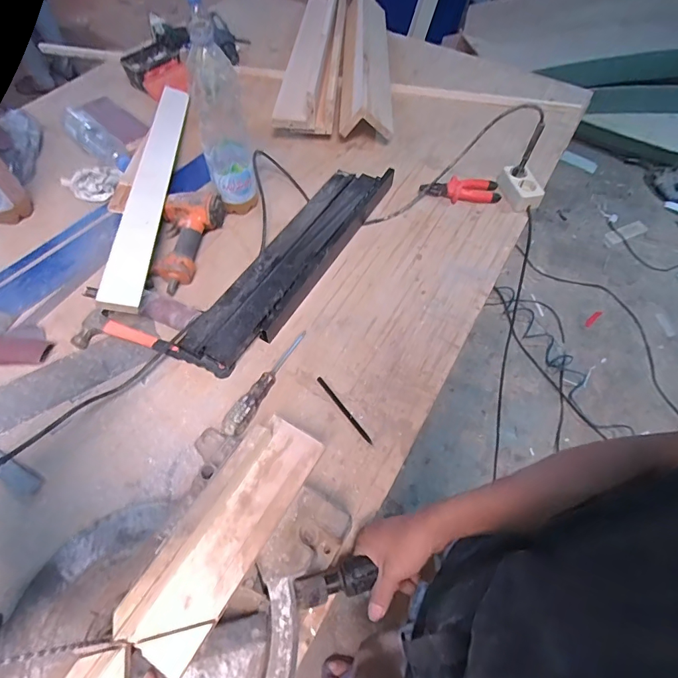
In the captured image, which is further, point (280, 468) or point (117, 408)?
point (117, 408)

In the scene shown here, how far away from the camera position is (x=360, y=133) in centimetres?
98.4

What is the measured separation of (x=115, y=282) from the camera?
25.95 inches

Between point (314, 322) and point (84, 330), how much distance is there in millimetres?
380

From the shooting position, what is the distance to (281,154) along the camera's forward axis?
1032 mm

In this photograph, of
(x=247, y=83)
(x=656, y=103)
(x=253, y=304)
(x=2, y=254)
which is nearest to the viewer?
(x=253, y=304)

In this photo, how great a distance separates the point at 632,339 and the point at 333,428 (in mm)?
1549

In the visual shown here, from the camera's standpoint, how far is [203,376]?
680mm

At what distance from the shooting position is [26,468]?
591 mm

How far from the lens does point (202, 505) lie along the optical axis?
0.46m

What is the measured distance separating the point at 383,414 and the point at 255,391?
0.20 metres

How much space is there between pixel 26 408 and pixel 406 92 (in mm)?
1109

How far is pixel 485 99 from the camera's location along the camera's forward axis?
1097 mm

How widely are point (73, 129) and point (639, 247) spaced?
2168mm

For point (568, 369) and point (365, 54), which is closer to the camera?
point (365, 54)

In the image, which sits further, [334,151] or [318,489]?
[334,151]

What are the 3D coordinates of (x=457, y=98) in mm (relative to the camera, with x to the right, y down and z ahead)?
(313, -637, 1101)

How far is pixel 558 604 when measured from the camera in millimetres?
293

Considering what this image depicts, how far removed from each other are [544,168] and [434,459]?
92.4cm

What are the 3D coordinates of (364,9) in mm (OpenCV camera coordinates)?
(73, -945, 1194)

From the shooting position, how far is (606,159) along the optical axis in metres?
2.14

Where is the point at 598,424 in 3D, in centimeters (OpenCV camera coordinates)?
(92.1, 30.3, 148.0)

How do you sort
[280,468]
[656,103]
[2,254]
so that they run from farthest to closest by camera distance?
1. [656,103]
2. [2,254]
3. [280,468]
